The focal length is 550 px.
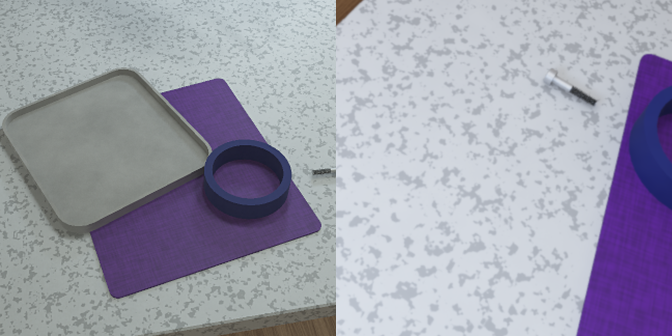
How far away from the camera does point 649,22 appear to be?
446 mm

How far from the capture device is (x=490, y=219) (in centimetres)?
33.0

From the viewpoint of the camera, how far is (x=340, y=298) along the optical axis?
0.946 feet

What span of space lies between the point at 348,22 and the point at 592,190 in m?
0.204

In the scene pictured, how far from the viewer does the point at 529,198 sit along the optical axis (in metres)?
0.343

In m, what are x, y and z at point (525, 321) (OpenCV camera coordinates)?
(0.012, 0.085, 0.304)

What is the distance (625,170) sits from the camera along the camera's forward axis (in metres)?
0.366

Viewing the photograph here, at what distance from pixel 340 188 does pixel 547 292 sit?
0.135 metres

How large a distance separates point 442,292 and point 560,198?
9.6cm

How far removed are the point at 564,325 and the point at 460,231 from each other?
0.259 feet

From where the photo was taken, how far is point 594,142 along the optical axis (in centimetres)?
37.5

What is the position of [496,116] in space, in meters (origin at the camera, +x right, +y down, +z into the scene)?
(-0.005, -0.034, 0.369)

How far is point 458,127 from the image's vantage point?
1.175ft

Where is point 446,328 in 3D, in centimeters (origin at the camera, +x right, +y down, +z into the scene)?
(-3.1, 8.6, 29.3)

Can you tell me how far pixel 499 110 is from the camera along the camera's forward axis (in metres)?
0.372

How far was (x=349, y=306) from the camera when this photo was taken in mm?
287
